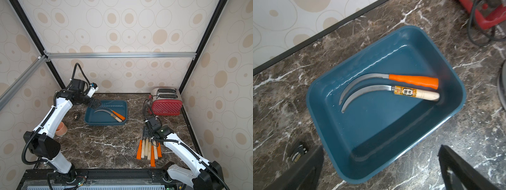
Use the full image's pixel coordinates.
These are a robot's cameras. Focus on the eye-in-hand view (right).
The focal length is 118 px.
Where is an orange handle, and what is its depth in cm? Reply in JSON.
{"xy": [413, 80], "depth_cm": 34.4}
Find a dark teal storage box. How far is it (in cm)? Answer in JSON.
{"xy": [378, 134], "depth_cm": 32.9}
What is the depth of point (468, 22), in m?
0.347
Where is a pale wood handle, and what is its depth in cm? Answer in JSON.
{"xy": [418, 94], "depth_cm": 32.9}
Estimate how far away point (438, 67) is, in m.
0.330
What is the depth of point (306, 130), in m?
0.336
